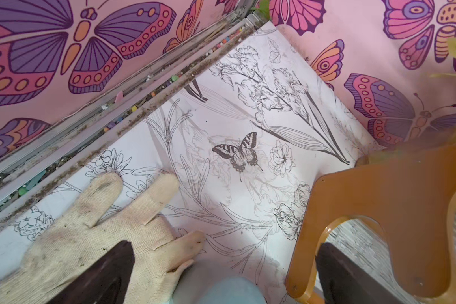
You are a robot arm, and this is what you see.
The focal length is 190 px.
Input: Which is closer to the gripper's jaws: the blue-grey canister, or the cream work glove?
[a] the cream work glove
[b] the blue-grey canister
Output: b
